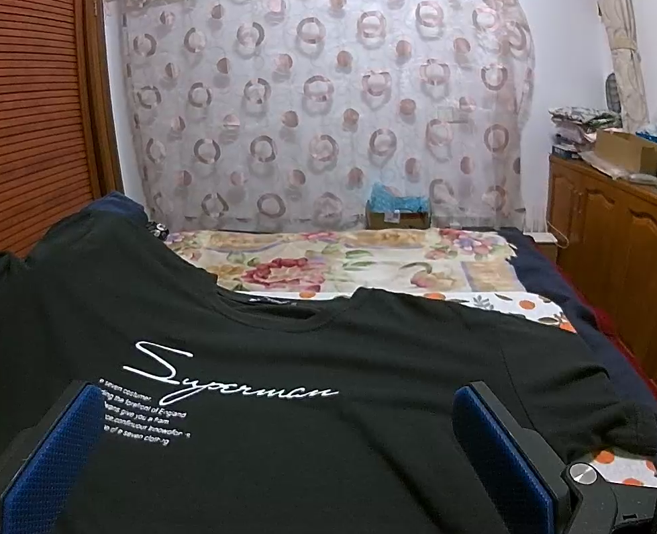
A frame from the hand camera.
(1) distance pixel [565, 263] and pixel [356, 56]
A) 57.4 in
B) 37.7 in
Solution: A) 57.4 in
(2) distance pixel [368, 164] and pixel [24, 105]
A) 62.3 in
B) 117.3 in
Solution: A) 62.3 in
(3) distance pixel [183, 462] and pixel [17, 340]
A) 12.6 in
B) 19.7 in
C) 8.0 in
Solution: C) 8.0 in
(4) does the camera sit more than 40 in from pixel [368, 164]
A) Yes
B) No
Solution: A) Yes
